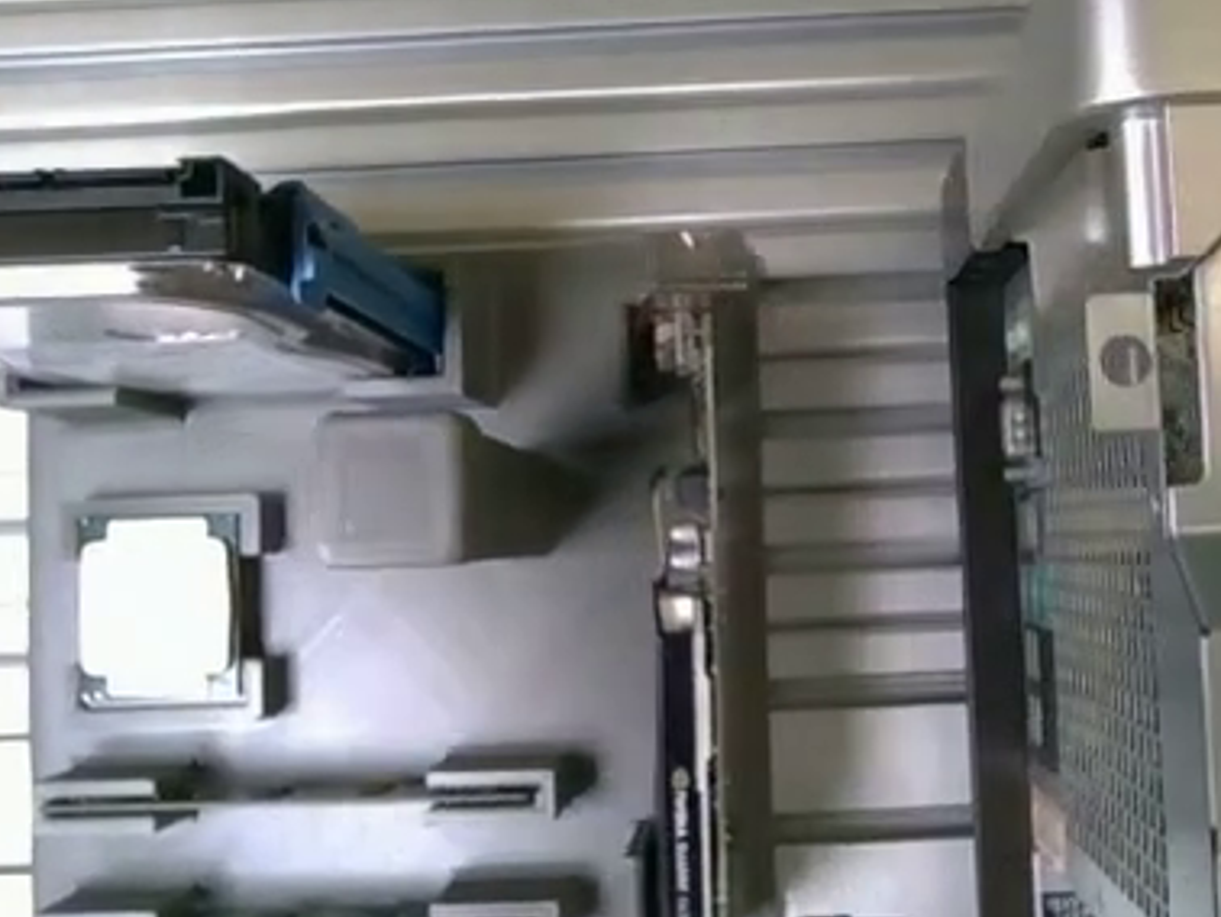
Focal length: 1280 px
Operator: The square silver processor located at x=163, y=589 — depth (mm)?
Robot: 360
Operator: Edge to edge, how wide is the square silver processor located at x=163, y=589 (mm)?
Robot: 49
